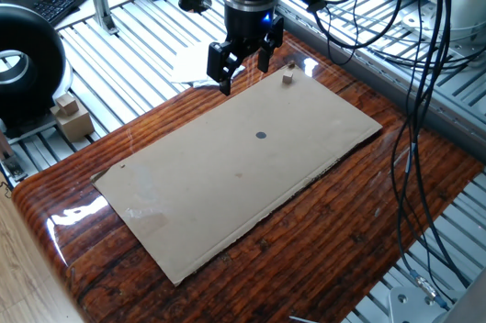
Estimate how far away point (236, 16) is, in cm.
61.2
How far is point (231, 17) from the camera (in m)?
0.62
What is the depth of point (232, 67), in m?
0.68
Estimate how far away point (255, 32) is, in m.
0.63
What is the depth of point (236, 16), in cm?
61.3
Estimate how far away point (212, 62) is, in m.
0.66
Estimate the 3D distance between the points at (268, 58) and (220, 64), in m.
0.12
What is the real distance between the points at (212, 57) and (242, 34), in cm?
5.8
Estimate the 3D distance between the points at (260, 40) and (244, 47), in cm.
3.1
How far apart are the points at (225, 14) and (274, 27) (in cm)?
10.2
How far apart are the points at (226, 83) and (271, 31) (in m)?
0.12
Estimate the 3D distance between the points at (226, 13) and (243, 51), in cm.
6.5
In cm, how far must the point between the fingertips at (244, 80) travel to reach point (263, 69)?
4.2
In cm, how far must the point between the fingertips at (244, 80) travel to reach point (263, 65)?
4.4
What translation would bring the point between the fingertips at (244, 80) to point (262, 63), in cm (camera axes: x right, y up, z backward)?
3.1, 3.1, -0.7
